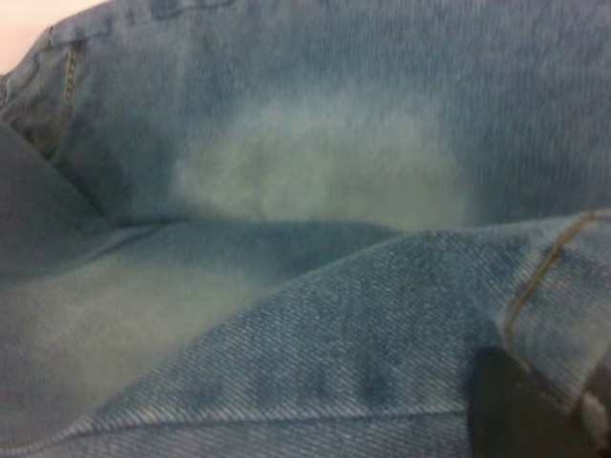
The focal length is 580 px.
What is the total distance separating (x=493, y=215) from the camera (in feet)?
0.66

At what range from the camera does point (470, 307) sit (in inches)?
5.02

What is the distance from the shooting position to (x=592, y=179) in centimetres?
19.3

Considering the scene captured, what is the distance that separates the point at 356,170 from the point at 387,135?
0.02 metres

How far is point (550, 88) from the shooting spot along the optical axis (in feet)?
0.66

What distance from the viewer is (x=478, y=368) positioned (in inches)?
4.70

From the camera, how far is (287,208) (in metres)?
0.23

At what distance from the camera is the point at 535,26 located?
20.7 cm

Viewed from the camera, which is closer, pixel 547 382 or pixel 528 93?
pixel 547 382

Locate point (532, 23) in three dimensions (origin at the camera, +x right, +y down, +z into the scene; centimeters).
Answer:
(8.2, -7.5, 20.8)

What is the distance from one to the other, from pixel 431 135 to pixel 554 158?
0.137ft

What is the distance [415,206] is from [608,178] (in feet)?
0.20

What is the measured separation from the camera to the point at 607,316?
114 millimetres

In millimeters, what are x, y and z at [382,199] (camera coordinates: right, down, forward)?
(30, -13, 214)

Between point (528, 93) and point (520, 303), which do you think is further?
point (528, 93)

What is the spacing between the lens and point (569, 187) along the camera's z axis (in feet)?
0.64

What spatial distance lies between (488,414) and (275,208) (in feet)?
0.46

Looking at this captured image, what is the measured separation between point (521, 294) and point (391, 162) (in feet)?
0.33

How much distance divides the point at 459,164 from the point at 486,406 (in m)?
0.12

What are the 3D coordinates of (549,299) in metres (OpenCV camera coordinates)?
(0.051, 0.013, 0.120)

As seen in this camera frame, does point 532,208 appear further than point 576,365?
Yes
